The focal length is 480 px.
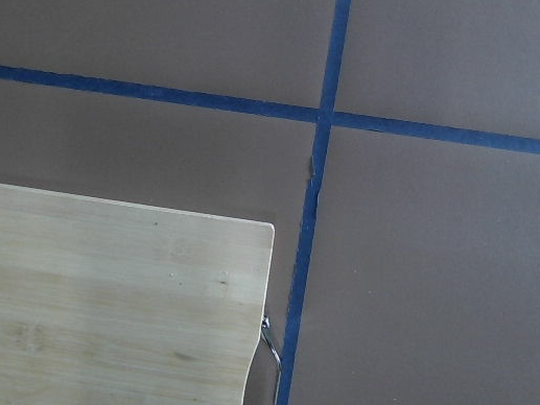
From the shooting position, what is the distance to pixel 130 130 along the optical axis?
341 millimetres

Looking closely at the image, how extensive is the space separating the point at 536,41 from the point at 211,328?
0.30 meters

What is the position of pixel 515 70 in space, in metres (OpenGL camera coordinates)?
(0.171, 0.092, -0.337)

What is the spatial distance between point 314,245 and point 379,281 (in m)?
0.05

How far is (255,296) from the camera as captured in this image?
33.7 centimetres

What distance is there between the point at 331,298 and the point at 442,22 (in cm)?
20.9

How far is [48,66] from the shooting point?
33.9cm

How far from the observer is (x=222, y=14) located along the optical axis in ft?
1.10

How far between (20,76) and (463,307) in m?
0.36

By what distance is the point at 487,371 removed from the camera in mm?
351

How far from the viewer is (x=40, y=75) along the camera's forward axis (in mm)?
340

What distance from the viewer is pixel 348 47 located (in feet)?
1.10

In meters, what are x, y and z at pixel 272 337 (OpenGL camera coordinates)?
(0.001, -0.097, -0.349)

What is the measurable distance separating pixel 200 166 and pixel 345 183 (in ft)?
0.34

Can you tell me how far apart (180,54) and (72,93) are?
0.08m

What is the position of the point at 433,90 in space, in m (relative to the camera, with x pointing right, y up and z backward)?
(0.115, 0.079, -0.338)

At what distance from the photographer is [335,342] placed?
35.0 centimetres

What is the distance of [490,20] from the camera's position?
0.33m
